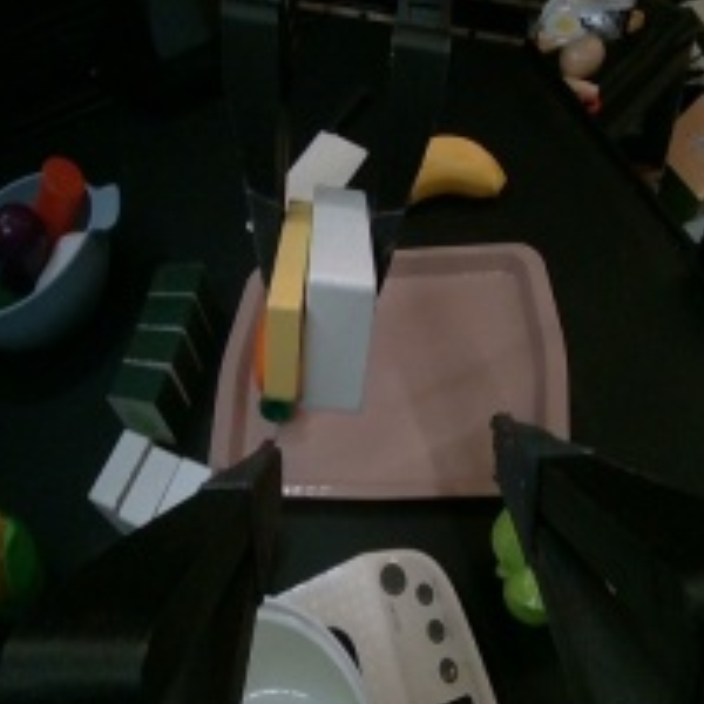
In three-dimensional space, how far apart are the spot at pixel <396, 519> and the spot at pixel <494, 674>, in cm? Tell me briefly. About 8.0 cm apart.
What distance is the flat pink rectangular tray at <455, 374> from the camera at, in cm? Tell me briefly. Approximately 34.7 cm.
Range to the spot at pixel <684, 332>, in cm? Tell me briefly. 33.6 cm or so.
